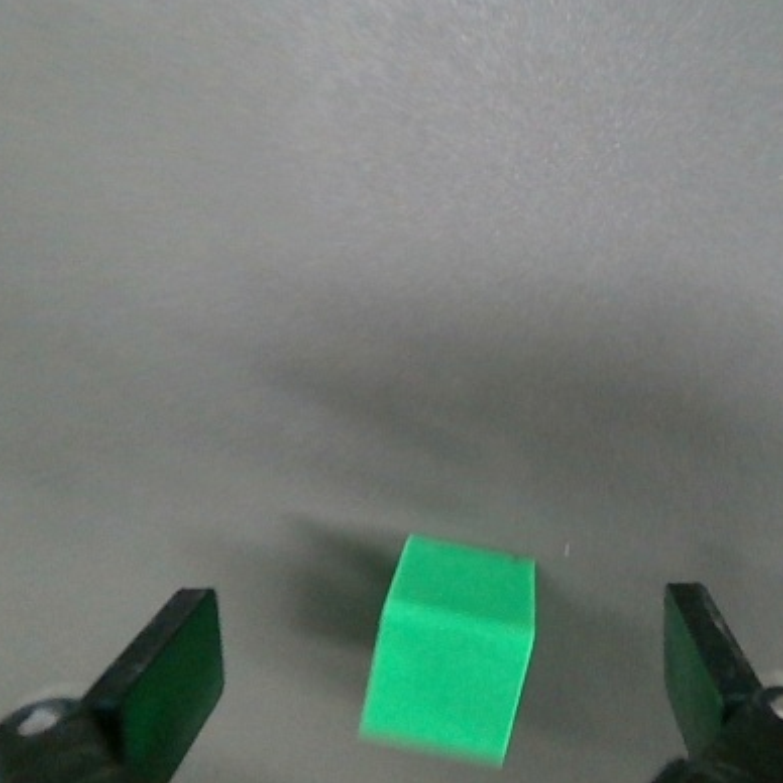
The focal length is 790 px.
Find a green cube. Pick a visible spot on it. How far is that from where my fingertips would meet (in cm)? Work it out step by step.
Where the fingertips would meet: pixel (445, 639), depth ≈ 16.4 cm
Green cube: pixel (449, 650), depth ≈ 16.9 cm
Forward = object depth - fingertip depth = 16.9 - 16.4 = 0.5 cm
Right of the fingertips ≈ 0.0 cm
Down from the fingertips ≈ 0.4 cm
Total distance = √(forward² + right² + down²) = √(0.5² + 0.0² + 0.4²) = 0.6 cm
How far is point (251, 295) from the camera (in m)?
0.190
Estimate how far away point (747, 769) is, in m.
0.090
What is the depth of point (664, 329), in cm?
18.7
